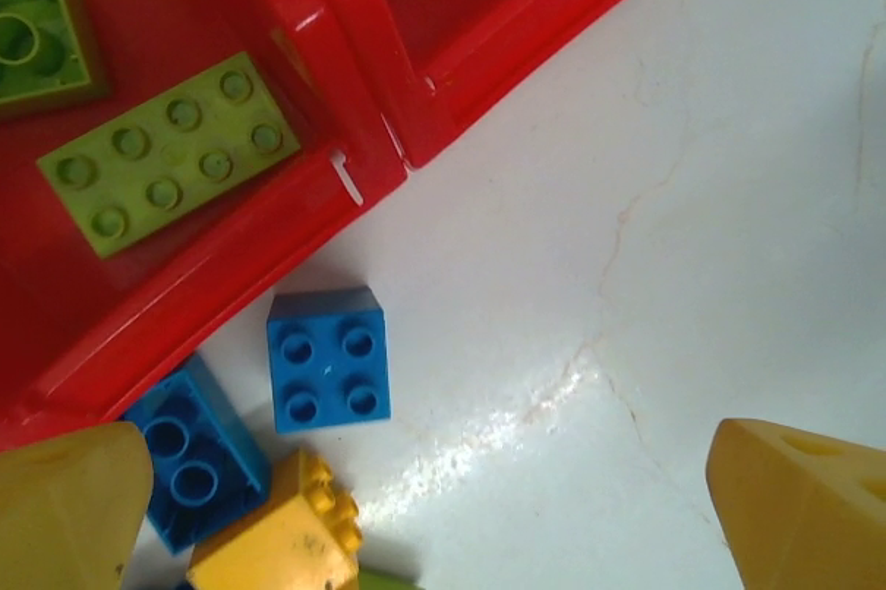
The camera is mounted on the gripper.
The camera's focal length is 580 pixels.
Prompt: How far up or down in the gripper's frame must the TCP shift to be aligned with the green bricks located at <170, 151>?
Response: Move 2.6 centimetres up.

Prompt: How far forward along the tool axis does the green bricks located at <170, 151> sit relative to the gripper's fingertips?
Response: 8.1 centimetres more.

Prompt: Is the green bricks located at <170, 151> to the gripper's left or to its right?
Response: Left, as far as I can tell.

